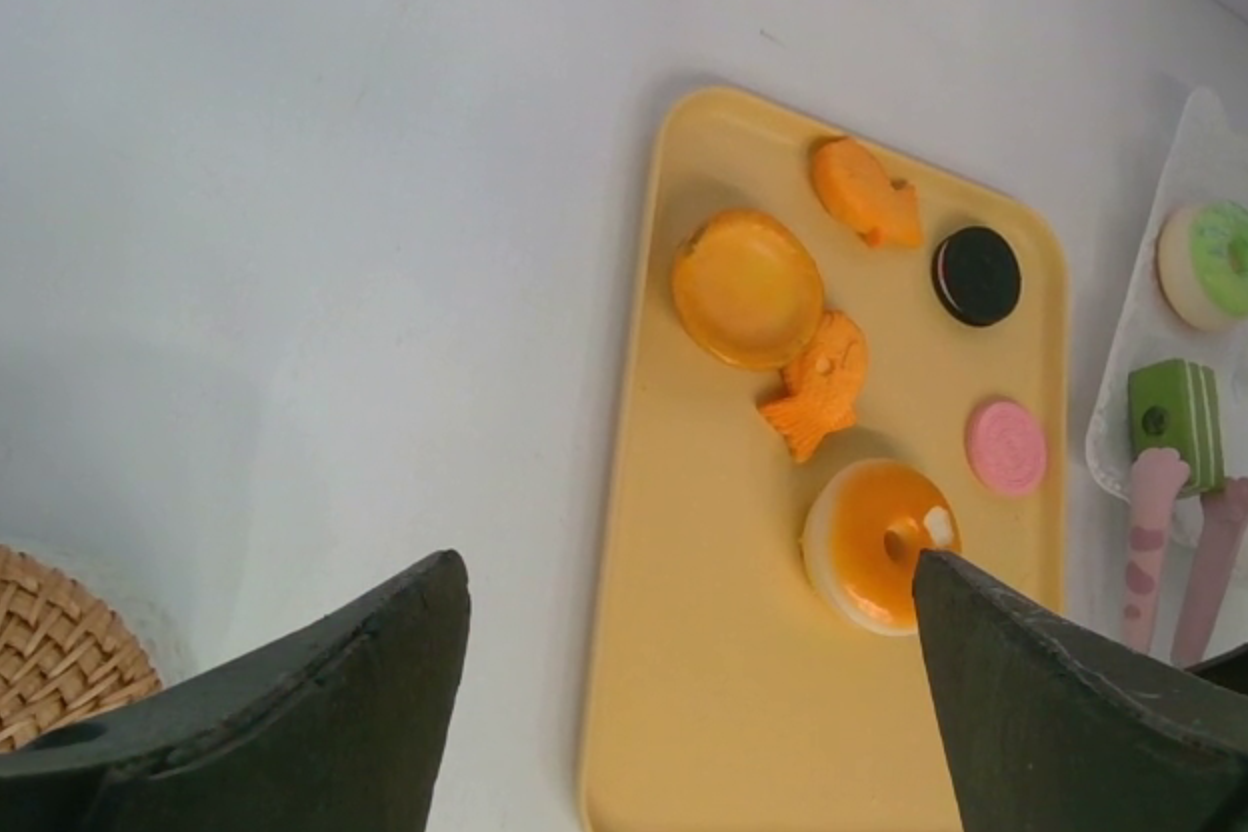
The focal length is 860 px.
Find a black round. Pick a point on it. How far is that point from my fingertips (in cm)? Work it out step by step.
Where the fingertips would meet: pixel (690, 569), depth ≈ 14.9 cm
Black round: pixel (975, 265), depth ≈ 40.1 cm
Forward = object depth - fingertip depth = 40.1 - 14.9 = 25.2 cm
Right of the fingertips ≈ 13.0 cm
Down from the fingertips ≈ -11.2 cm
Straight-line distance = √(forward² + right² + down²) = √(25.2² + 13.0² + (-11.2)²) = 30.5 cm
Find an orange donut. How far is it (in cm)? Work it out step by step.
Position in the image: (881, 515)
Opposite edges: (841, 613), (916, 470)
Size in the image = √((916 - 841)² + (613 - 470)²) = 161 px
True size ≈ 6.6 cm
Distance = focal length · true size / size in the image = 860 · 6.6 / 161 = 35.3 cm
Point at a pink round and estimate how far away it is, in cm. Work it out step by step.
Position in the image: (1005, 433)
Opposite edges: (1007, 401), (1007, 495)
Size in the image = 495 - 401 = 94 px
True size ≈ 4.4 cm
Distance = focal length · true size / size in the image = 860 · 4.4 / 94 = 40.3 cm
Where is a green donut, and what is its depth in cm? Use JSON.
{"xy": [1235, 263], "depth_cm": 44.1}
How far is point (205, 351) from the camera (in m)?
0.27
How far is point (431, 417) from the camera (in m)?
0.29
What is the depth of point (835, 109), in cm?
38.9
